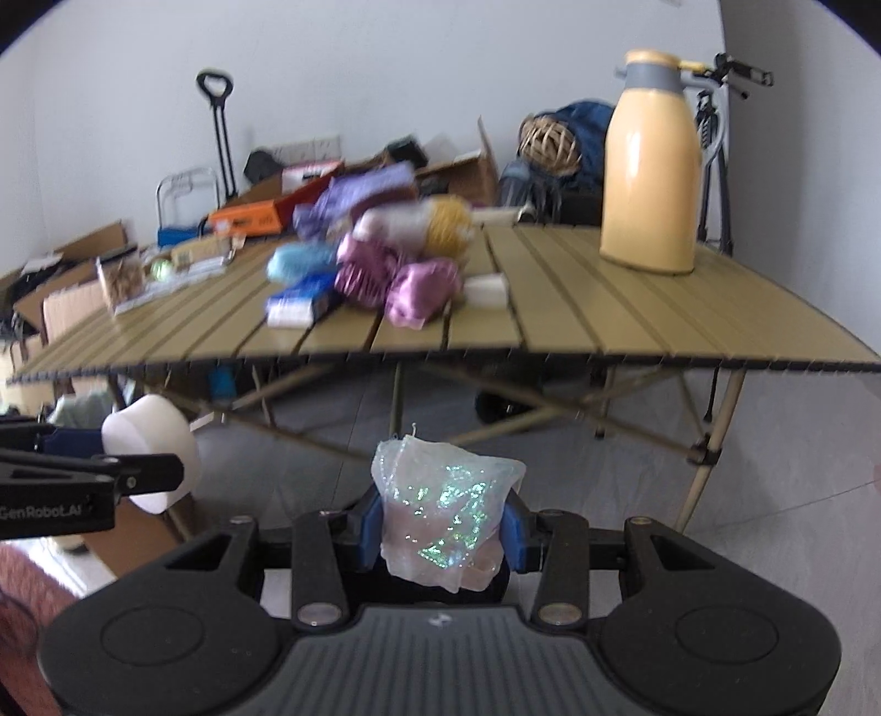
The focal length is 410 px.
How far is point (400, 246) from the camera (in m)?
0.358
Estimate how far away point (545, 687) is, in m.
0.041
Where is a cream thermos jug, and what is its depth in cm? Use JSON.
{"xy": [656, 165], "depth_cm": 40.0}
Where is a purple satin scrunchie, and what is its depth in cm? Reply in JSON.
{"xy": [423, 287], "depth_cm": 32.5}
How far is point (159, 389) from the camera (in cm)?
42.0
